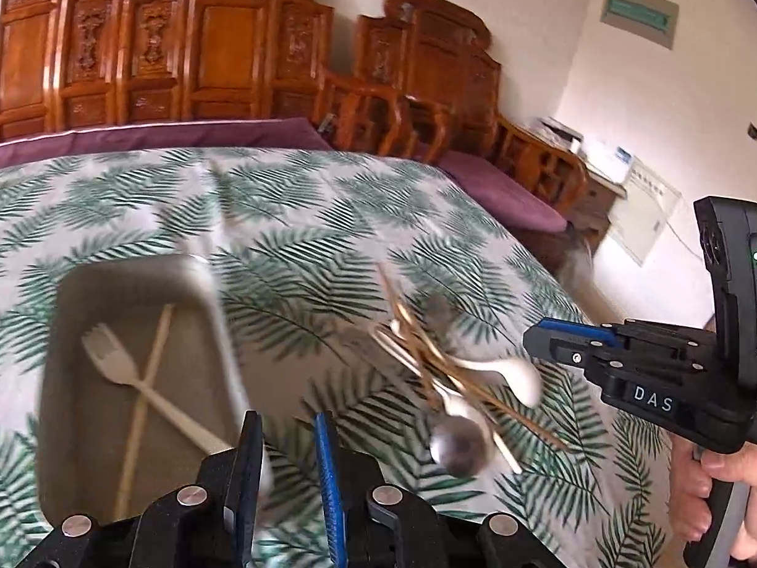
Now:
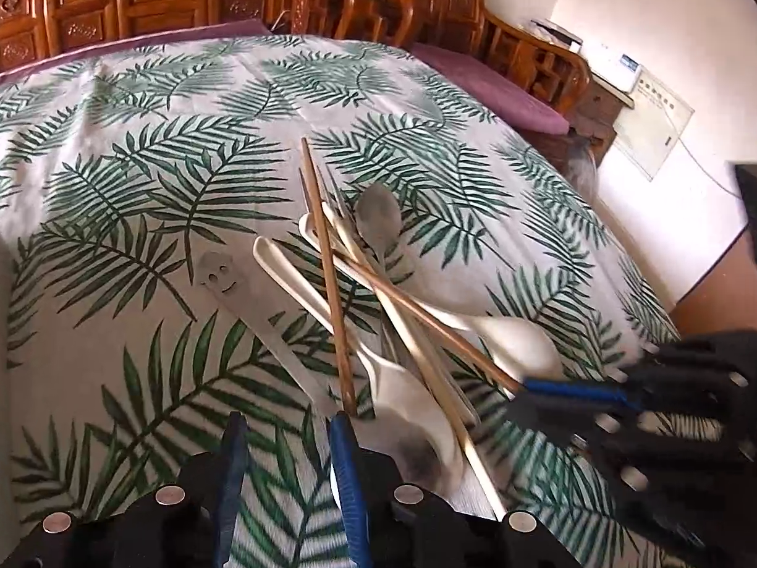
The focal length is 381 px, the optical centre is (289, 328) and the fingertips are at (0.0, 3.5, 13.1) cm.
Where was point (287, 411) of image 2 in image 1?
[404, 415]
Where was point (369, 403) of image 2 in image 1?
[444, 410]
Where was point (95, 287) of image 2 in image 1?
[279, 340]
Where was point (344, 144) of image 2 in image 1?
[410, 261]
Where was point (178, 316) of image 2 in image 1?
[337, 363]
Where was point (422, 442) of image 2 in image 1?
[472, 431]
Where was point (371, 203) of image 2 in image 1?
[434, 305]
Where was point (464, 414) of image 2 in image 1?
[492, 421]
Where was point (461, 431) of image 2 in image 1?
[492, 428]
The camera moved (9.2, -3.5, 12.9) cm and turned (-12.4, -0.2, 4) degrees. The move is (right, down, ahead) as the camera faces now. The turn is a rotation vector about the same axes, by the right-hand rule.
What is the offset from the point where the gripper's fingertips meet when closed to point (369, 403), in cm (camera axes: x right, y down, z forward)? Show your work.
Same point in image 1: (444, 410)
Lens distortion: too large to triangulate
Depth ≈ 16.1 cm
Right of the camera = (x − centre x) × depth ÷ focal length = (369 − 289) × 16.1 ÷ 381 = 3.4 cm
Down from the camera = (y − centre y) × depth ÷ focal length = (403 − 328) × 16.1 ÷ 381 = 3.2 cm
Offset = (right, down, depth) − fingertips = (3.4, 3.2, 16.1) − (0.0, 3.5, 13.1) = (3.4, -0.3, 3.0) cm
Would the fingertips close on that exact spot? no
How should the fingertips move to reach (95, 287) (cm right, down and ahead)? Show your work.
Same point in image 1: (279, 340)
Lens distortion: too large to triangulate
Depth ≈ 17.8 cm
Right of the camera ≈ -10.1 cm
Down from the camera ≈ -2.2 cm
Offset = (right, down, depth) − fingertips = (-10.1, -2.2, 17.8) − (0.0, 3.5, 13.1) = (-10.1, -5.7, 4.7) cm
Would the fingertips close on that exact spot? no
